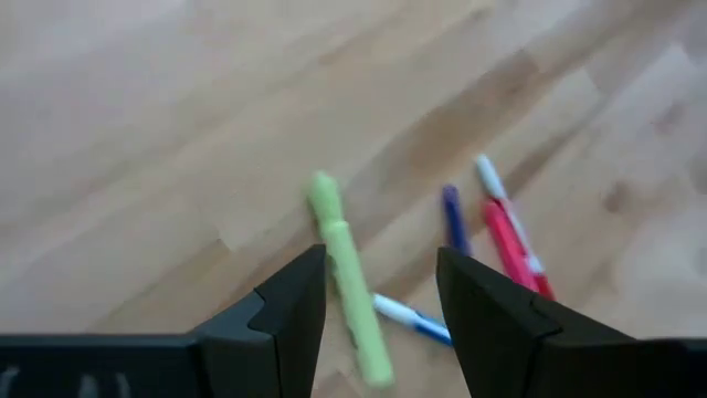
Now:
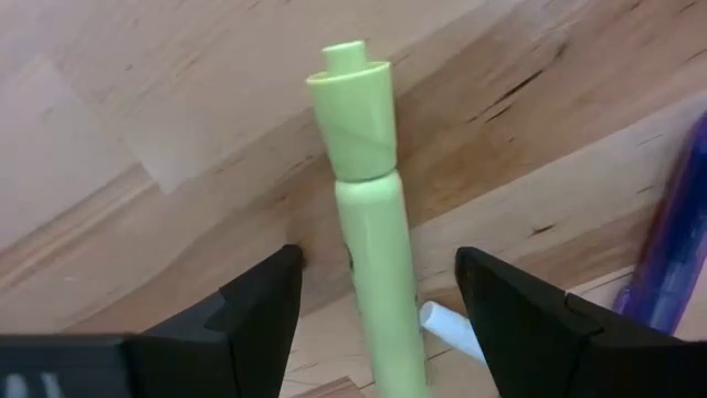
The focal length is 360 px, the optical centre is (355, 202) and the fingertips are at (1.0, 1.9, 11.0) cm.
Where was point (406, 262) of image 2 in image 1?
[359, 269]
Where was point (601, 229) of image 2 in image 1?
[427, 245]
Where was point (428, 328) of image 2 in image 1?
[378, 308]
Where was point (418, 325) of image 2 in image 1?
[372, 307]
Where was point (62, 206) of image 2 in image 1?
[175, 265]
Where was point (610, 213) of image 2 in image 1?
[427, 236]
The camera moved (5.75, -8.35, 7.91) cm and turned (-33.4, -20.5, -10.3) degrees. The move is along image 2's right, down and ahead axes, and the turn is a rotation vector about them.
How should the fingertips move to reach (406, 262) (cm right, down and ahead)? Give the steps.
In image 1: (359, 269)
Lens distortion: small
Corrected for the turn = (359, 269) rotated by (33.4, 20.5, 10.3) degrees = (510, 59)
Shift in y = 59 - 262 = -203 px
Pixels from centre = 59 - 202 = -143 px
Depth = (focal length * move down - pixels from centre * move ahead) / shift = (360 * (-8.35) - (-143) * 7.91) / (-203) = (-3006 - (-1131.13)) / (-203) = -1874.87 / (-203) = 9.2 cm
Right of the camera = (x - centre x) * depth / focal length = (406 - 355) * 9.2 / 360 = 1.3 cm
Down from the camera = (y - centre y) * depth / focal length = (262 - 202) * 9.2 / 360 = 1.5 cm
Offset = (right, down, depth) - fingertips = (1.3, 1.5, 9.2) - (1.0, 1.9, 11.0) = (0.3, -0.4, -1.8) cm
Is that point where the fingertips would close? yes
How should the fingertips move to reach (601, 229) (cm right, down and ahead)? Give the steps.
In image 1: (427, 245)
Lens distortion: small
Corrected for the turn = (427, 245) rotated by (33.4, 20.5, 10.3) degrees = (609, 40)
Shift in y = 40 - 229 = -189 px
Pixels from centre = 40 - 202 = -162 px
Depth = (focal length * move down - pixels from centre * move ahead) / shift = (360 * (-8.35) - (-162) * 7.91) / (-189) = (-3006 - (-1281.42)) / (-189) = -1724.58 / (-189) = 9.1 cm
Right of the camera = (x - centre x) * depth / focal length = (601 - 355) * 9.1 / 360 = 6.2 cm
Down from the camera = (y - centre y) * depth / focal length = (229 - 202) * 9.1 / 360 = 0.7 cm
Offset = (right, down, depth) - fingertips = (6.2, 0.7, 9.1) - (1.0, 1.9, 11.0) = (5.2, -1.2, -1.9) cm
Is that point where the fingertips would close? no
